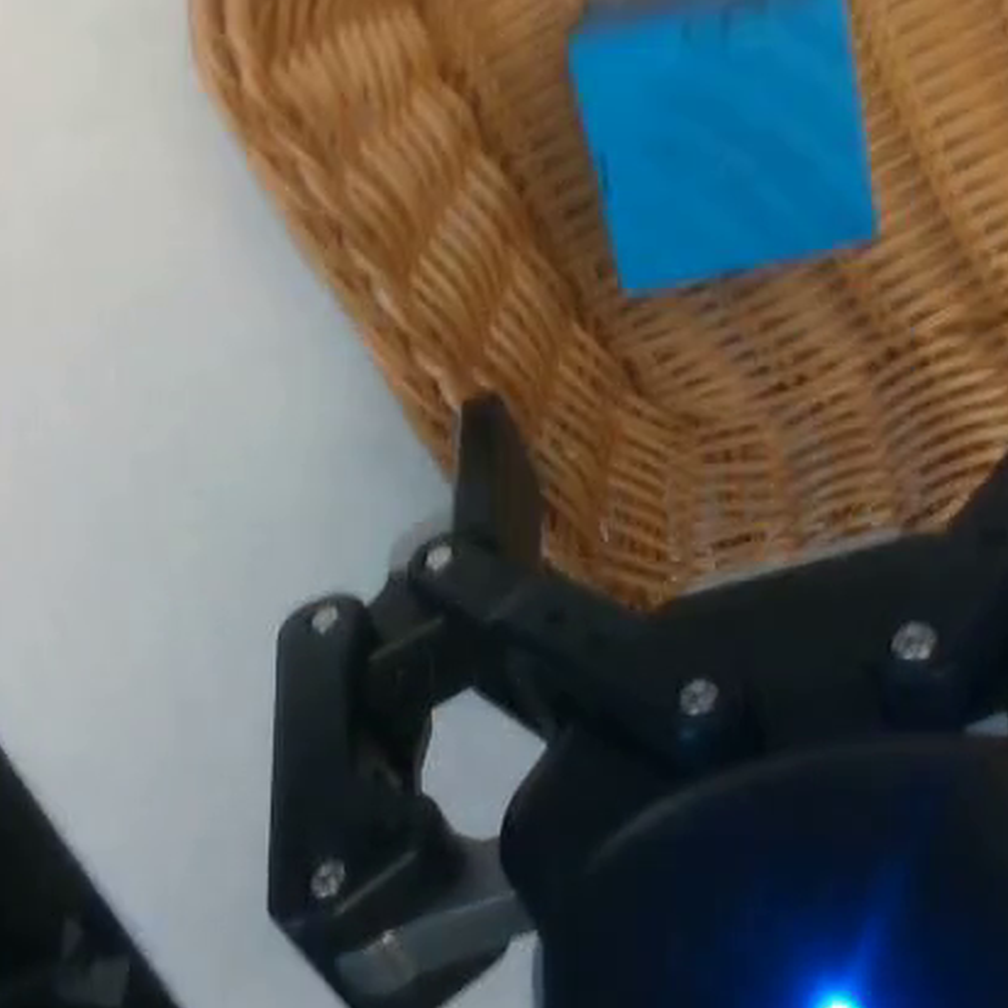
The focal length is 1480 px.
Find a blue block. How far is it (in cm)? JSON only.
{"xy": [718, 72], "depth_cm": 26.6}
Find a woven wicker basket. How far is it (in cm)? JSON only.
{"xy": [718, 425], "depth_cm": 36.4}
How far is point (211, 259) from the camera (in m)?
0.371
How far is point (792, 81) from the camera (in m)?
0.266
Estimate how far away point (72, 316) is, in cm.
38.4
